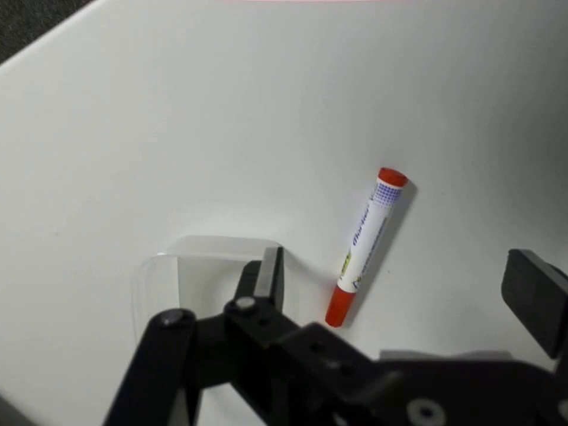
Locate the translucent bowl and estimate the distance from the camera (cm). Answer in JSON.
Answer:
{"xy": [218, 246], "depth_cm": 32.8}

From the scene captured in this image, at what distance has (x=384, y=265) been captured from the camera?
12.84 inches

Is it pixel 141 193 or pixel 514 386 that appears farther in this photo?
pixel 141 193

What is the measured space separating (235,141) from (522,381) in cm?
23.8

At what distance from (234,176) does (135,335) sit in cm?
16.2

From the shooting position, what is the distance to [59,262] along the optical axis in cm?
34.1

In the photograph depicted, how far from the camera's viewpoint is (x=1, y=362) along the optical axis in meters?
0.38

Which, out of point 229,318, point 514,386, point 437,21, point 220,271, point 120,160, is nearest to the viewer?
point 514,386

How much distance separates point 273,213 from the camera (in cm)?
31.5

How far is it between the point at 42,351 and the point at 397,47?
0.36 m

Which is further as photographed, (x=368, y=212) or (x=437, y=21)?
(x=368, y=212)

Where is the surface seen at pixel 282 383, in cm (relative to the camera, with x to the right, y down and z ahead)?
(0.0, 3.9, 9.8)

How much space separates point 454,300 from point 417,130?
0.14 meters

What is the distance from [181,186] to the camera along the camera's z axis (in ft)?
1.02

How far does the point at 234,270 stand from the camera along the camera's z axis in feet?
1.10

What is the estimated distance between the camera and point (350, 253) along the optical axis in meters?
0.32

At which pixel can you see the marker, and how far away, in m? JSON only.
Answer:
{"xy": [366, 236], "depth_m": 0.314}

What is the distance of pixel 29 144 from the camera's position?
12.05 inches

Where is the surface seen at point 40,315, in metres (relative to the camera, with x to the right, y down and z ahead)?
(-0.191, 0.081, 0.361)
